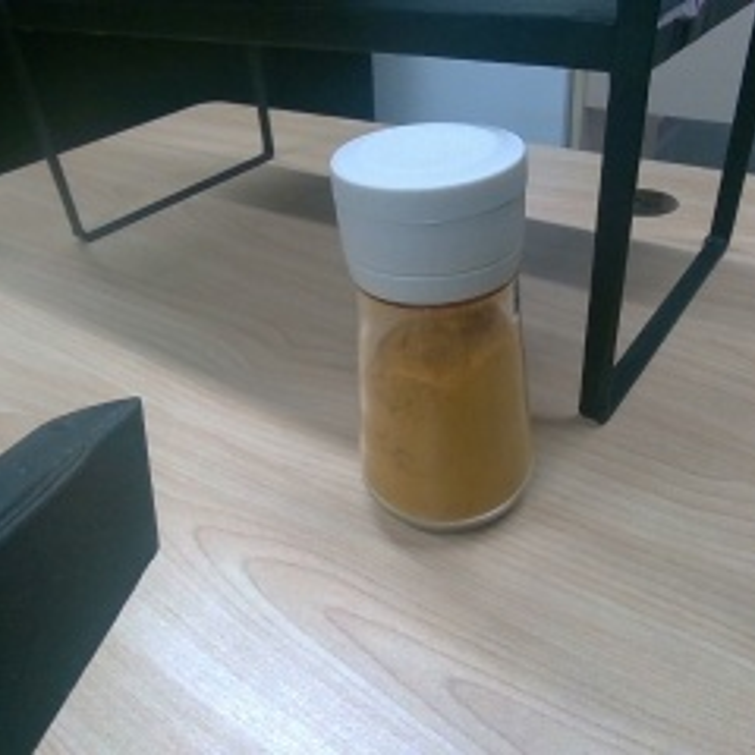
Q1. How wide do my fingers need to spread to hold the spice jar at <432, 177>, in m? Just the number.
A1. 0.056

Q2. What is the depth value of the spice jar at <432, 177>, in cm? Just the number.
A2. 20.3

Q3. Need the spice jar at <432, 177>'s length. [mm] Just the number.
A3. 152

